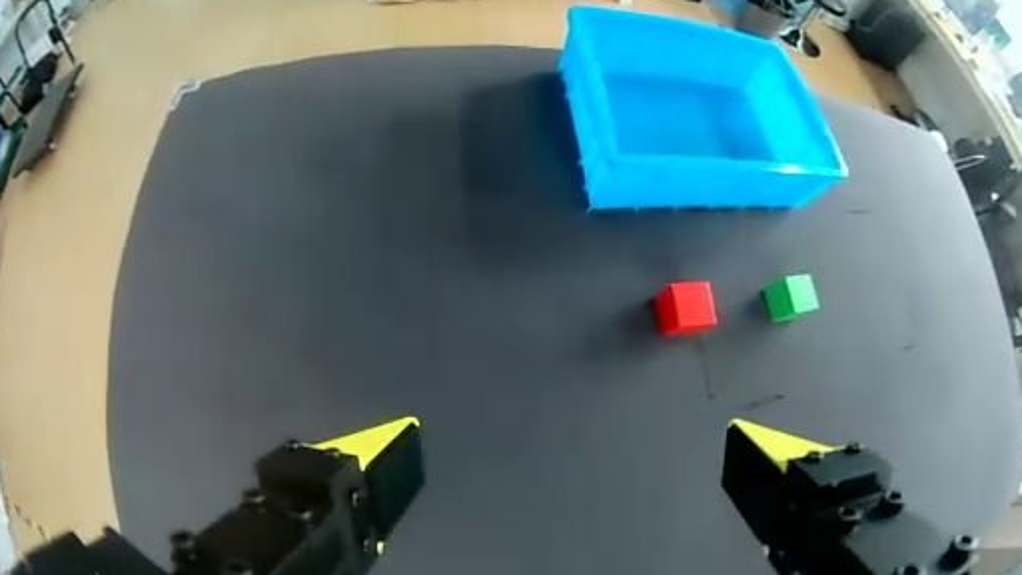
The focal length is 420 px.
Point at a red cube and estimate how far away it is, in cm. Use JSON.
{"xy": [683, 308], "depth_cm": 26.9}
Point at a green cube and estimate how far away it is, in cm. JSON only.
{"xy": [789, 298], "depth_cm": 29.2}
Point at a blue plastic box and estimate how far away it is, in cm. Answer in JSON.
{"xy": [697, 114], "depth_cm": 37.3}
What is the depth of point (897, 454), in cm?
29.3
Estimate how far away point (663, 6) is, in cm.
162.9
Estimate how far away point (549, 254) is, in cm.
29.5
